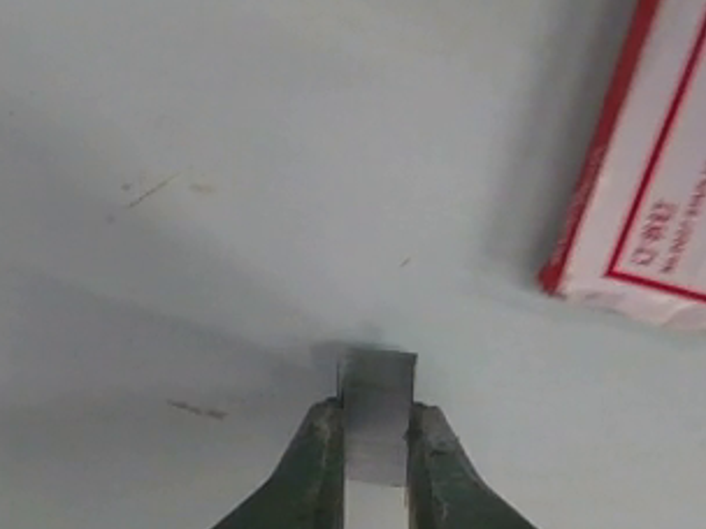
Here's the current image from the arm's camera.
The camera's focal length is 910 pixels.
The point at (382,279) appears at a camera distance of 0.148m.
Of the two, the point at (463,42) and the point at (553,486), the farther is the point at (553,486).
The estimated depth of the point at (637,12) from the camera is 0.130m.
The camera depth at the point at (416,196) is 0.143m.
The z-distance from the camera to the point at (423,191) is 0.143m.
The real-world distance between the point at (423,191) and the point at (398,26) is approximately 0.025m.
The straight-line distance between the point at (553,486) and the point at (416,196) is 0.059m.
